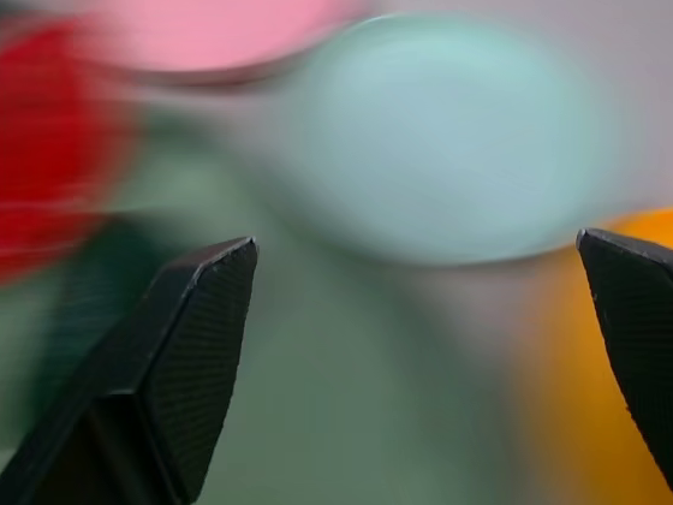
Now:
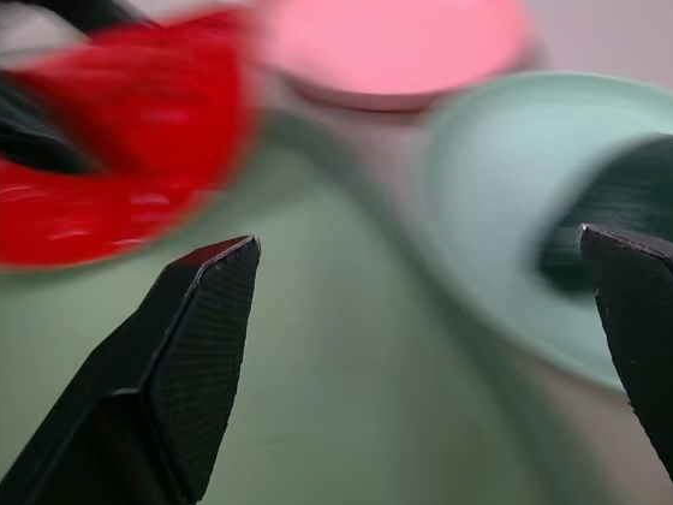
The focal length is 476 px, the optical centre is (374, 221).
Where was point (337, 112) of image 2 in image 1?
[189, 93]
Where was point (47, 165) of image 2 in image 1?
out of view
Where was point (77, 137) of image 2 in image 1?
out of view
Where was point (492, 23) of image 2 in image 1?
out of view
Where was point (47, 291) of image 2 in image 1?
out of view
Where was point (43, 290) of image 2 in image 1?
out of view
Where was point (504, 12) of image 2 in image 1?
out of view
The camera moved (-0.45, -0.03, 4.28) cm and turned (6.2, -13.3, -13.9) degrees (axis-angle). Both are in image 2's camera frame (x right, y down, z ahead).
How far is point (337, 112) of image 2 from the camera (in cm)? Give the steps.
In image 1: (189, 93)
Lens distortion: small
With the camera's turn undone = (189, 93) rotated by (-6.2, 13.3, 13.9) degrees = (336, 127)
Shift in y = 127 - 112 = 15 px
Pixels from centre = 127 - 221 = -94 px
Depth = (focal length × move down - pixels from centre × move ahead) / shift = (476 × (-0.03) - (-94) × 4.28) / 15 = (-14.28 - (-402.32)) / 15 = 388.04 / 15 = 25.9 cm
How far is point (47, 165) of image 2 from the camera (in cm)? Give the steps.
In image 1: out of view, so can't triangulate
Depth ≈ 15.7 cm
